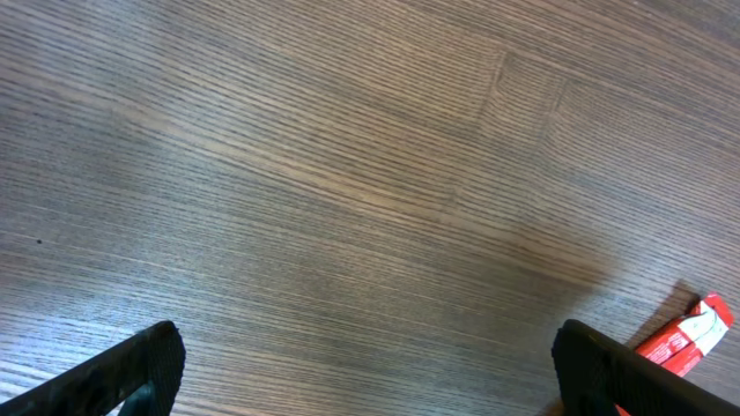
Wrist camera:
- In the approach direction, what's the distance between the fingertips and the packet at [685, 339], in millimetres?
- Still 93 millimetres.
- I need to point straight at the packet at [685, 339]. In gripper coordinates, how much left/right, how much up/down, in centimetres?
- You'd move 18.6 centimetres right and 9.4 centimetres down.
